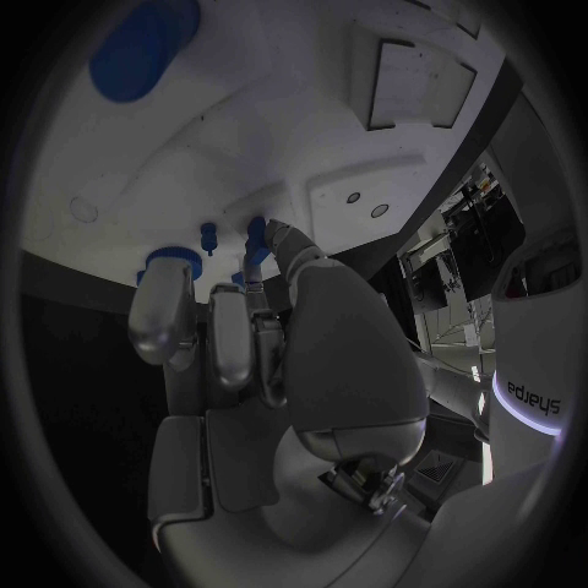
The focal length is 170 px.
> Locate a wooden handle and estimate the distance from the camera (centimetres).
I can't answer that: there isn't a wooden handle in the photo.
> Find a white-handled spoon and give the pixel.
I can't find the white-handled spoon in this picture.
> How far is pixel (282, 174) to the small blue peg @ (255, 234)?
4.3 cm
